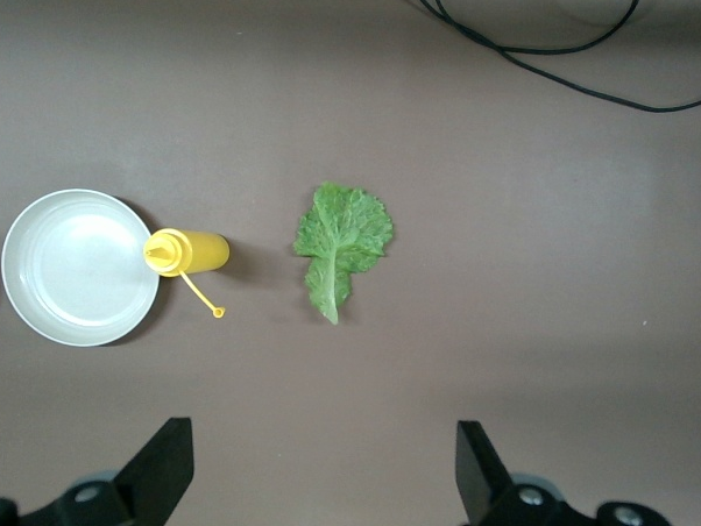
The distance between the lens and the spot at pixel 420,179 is 57.8 cm.
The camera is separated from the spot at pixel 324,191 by 56.6 cm.
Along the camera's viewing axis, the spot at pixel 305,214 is 58.1 cm out.
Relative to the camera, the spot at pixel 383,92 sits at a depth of 57.3 cm.
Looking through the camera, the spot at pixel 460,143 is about 57.5 cm away.
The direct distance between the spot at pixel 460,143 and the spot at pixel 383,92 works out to 11.8 cm.
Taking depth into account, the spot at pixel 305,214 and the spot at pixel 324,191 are 4.0 cm apart.
